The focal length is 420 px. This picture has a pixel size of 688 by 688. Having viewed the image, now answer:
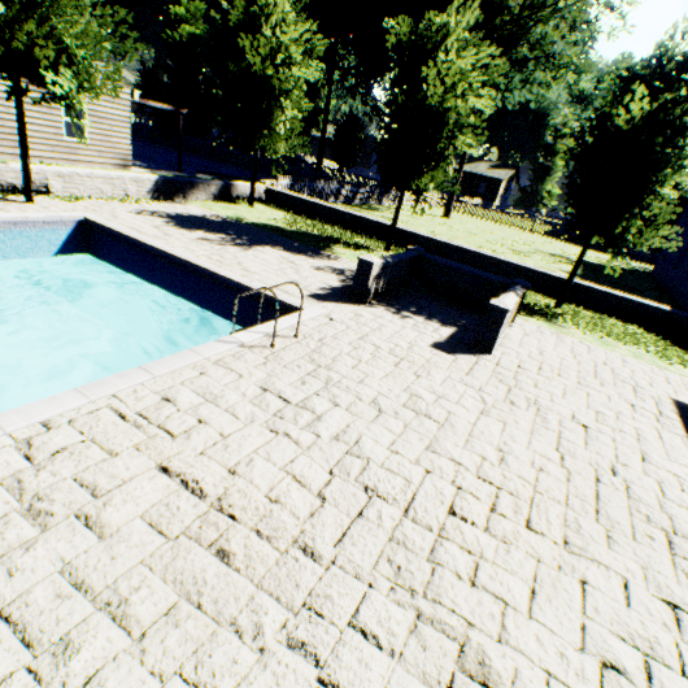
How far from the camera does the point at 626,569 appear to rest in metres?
4.13

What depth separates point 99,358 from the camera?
1001 cm

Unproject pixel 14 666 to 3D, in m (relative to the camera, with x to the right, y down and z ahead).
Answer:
(-1.97, 1.94, 2.45)

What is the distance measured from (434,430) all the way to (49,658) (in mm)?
4500

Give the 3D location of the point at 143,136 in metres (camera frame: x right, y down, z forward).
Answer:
(-19.03, -19.59, 40.57)

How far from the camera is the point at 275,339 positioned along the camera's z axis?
727cm

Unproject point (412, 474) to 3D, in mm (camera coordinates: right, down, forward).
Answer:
(796, 1529, 4779)

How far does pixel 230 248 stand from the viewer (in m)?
12.0

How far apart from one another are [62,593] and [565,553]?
4.45m

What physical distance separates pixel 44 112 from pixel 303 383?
18685 millimetres

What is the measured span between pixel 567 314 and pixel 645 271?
2435cm

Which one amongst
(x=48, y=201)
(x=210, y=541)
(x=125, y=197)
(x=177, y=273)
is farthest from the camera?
(x=125, y=197)

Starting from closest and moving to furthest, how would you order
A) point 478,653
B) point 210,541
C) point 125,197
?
point 478,653 → point 210,541 → point 125,197

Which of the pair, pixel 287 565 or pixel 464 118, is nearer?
pixel 287 565

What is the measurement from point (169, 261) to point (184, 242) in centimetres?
132

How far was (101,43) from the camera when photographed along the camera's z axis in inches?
442

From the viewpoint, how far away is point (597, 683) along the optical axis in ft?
9.96

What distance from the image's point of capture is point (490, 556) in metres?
3.93

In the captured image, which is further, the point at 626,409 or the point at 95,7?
the point at 95,7

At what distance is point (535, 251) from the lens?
1107 inches

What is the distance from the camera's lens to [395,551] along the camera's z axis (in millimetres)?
3761

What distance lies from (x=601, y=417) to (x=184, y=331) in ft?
31.5

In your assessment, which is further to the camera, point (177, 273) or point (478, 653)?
point (177, 273)
